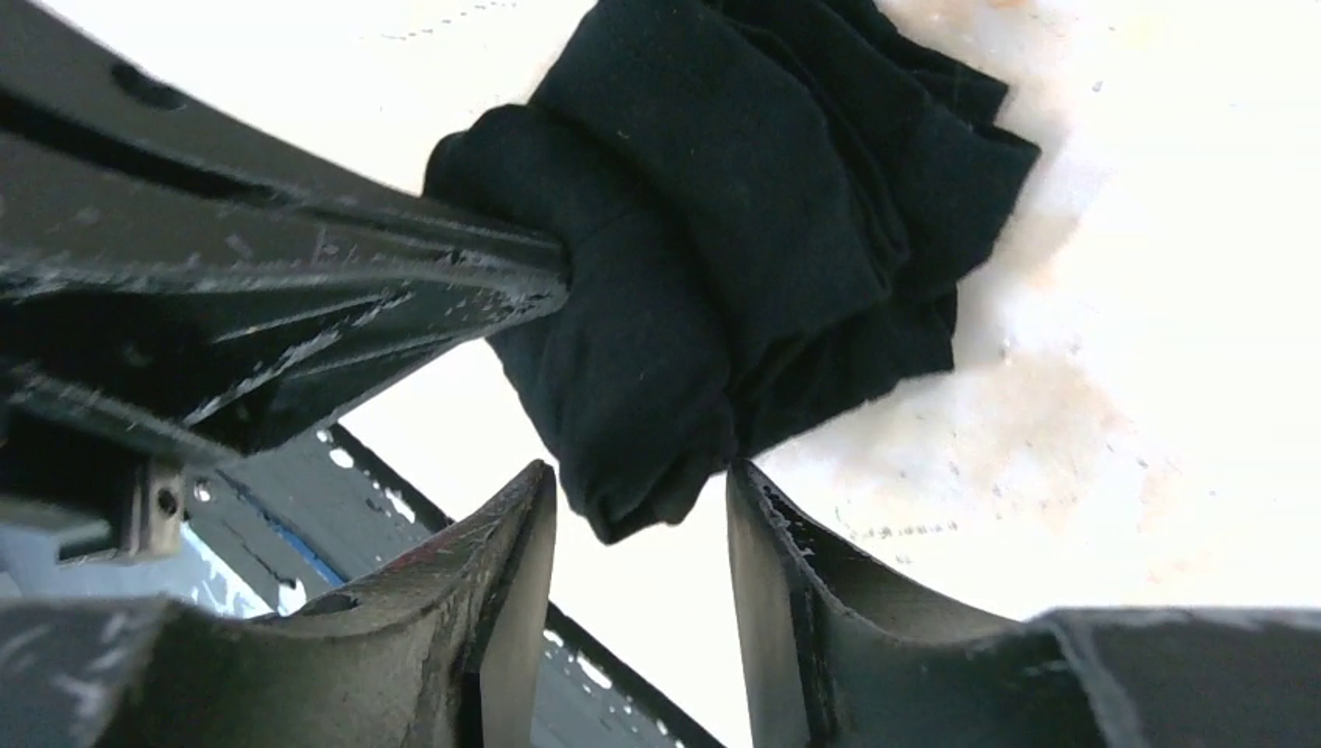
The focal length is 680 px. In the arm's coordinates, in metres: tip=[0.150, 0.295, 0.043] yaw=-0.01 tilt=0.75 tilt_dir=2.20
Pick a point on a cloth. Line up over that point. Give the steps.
Cloth: pixel (759, 156)
Going straight down, the gripper lands at: (643, 471)
Gap right in the picture ≈ 0.022 m
Gap up in the picture ≈ 0.066 m
Picture right, in the arm's axes = (cos(yaw), sin(yaw)) = (cos(-0.01), sin(-0.01)) = (1.000, -0.010)
Picture up, in the arm's axes = (-sin(yaw), cos(yaw)) = (0.010, 1.000)
Move = gap right × picture right + gap up × picture up = 0.022 × (1.000, -0.010) + 0.066 × (0.010, 1.000) = (0.023, 0.066) m
New position = tip + move = (0.150, 0.295) + (0.023, 0.066) = (0.173, 0.361) m
Length of the move = √(0.023² + 0.066²) = 0.070 m
Lined up already (within 0.02 m)? 0.070 ≥ 0.02, so no
